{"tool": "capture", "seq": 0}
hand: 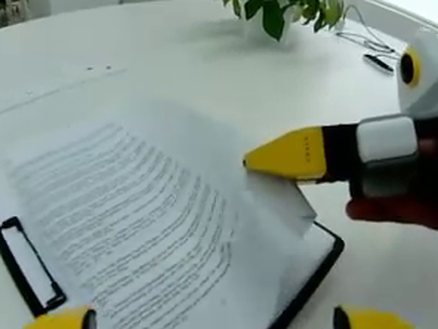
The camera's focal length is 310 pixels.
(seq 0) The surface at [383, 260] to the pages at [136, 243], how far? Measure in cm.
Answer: 22.2
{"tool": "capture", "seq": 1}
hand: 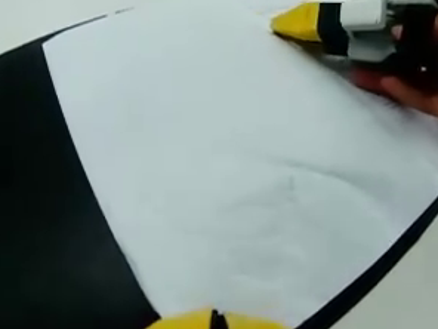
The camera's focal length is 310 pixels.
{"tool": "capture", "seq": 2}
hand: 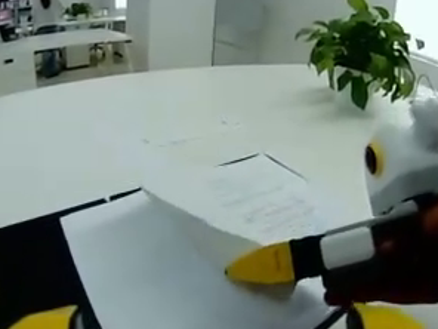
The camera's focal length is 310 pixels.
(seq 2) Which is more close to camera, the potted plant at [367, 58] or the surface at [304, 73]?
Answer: potted plant at [367, 58]
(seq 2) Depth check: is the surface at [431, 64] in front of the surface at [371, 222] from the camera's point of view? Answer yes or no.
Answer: no
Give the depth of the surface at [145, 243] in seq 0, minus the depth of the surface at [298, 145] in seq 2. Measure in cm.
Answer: -41.1
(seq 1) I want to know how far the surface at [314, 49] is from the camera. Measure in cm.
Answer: 24.7
